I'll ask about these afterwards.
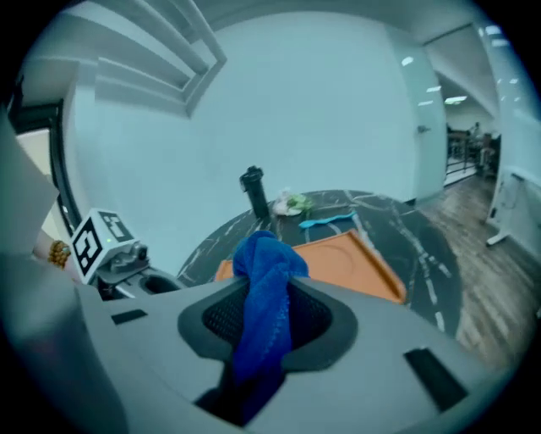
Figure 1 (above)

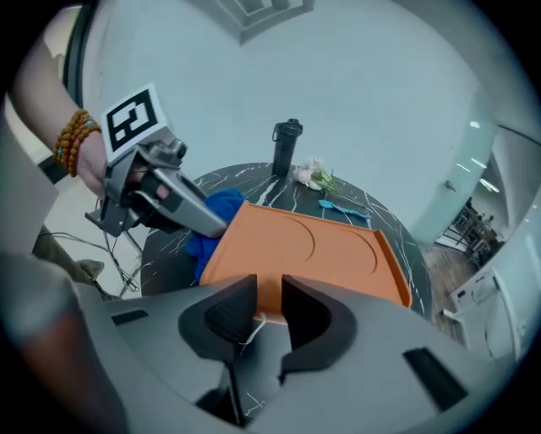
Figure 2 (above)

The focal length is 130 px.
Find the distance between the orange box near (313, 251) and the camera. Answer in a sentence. The distance between the camera and the orange box near (313, 251) comes out to 15.2 centimeters.
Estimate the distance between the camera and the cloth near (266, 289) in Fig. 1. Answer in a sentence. From where the picture was taken, the cloth near (266, 289) in Fig. 1 is about 8.0 centimeters away.
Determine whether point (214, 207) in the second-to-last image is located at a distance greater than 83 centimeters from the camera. Yes.
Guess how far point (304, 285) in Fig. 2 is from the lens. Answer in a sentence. The range from the camera to point (304, 285) in Fig. 2 is 8.4 centimeters.
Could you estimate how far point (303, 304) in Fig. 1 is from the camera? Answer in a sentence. The z-distance from the camera to point (303, 304) in Fig. 1 is 7.2 centimeters.
